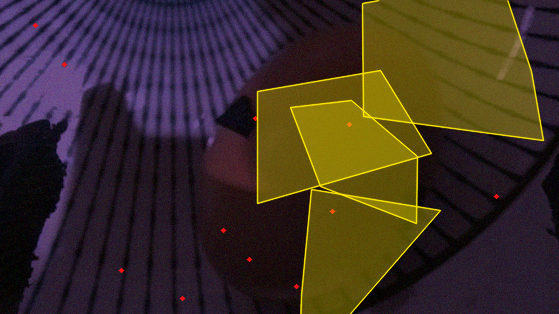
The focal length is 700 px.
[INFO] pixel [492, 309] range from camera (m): 0.187
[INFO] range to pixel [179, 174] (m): 0.160
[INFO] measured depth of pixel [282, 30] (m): 0.158
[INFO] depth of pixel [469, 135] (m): 0.152
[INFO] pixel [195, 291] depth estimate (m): 0.150
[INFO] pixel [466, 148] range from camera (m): 0.151
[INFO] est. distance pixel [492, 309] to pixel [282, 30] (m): 0.092
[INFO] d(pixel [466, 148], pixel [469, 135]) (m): 0.003
